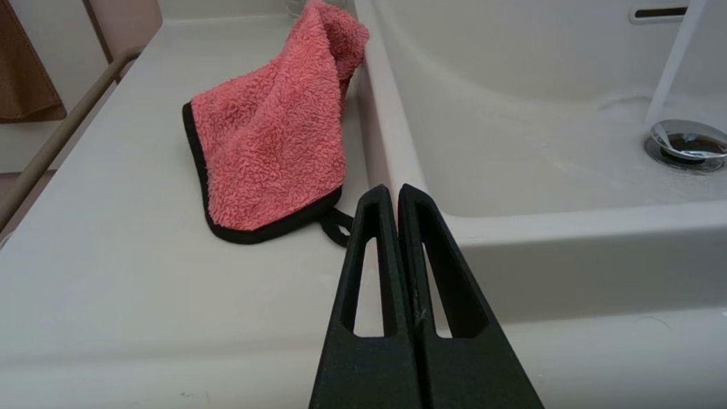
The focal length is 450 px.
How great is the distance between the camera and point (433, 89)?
46.2 centimetres

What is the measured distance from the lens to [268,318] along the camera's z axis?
216mm

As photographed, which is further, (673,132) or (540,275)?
(673,132)

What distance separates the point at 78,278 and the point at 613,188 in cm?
38.5

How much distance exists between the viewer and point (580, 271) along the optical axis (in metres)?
0.187

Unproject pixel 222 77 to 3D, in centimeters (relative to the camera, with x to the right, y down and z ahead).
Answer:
(-13.5, -12.2, 43.4)

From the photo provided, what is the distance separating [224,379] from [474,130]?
0.328 m

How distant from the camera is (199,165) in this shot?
0.286 meters

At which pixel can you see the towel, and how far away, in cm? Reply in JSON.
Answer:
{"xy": [269, 130], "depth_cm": 25.0}

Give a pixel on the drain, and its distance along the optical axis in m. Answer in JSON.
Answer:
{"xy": [689, 143], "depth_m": 0.412}

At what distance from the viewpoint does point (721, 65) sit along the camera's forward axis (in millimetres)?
476

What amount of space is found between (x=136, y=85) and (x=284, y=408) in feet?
1.165

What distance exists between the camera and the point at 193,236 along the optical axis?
0.262 m

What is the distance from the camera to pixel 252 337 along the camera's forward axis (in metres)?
0.208

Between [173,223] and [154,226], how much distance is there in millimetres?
11

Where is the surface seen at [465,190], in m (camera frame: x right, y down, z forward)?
(0.078, -0.010, 0.349)

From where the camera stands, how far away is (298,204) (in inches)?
10.09

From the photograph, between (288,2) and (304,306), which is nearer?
(304,306)

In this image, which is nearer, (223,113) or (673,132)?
(223,113)
